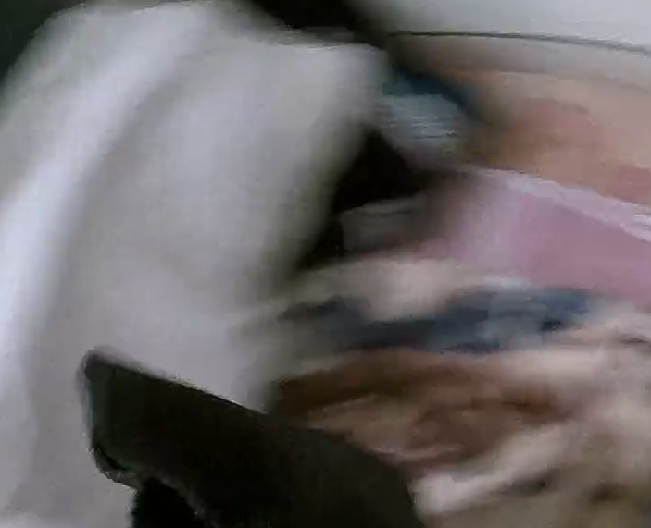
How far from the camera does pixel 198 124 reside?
0.732 feet

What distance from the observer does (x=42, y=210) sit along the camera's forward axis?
0.192 m

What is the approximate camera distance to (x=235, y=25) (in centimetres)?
25.0

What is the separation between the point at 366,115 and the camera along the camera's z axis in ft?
0.793

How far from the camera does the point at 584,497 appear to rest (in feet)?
0.428

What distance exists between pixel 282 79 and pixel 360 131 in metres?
0.039

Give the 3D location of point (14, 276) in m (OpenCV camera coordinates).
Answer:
(-0.109, 0.001, 0.181)

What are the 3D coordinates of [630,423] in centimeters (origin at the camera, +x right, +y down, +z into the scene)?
(8.4, 3.7, 13.4)

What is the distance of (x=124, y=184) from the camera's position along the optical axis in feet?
0.686

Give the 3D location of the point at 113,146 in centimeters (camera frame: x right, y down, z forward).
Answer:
(-7.9, -4.8, 20.8)

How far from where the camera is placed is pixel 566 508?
0.431 feet

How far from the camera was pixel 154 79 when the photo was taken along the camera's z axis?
8.66 inches

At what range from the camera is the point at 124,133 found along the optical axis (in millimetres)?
211

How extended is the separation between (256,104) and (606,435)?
176 millimetres
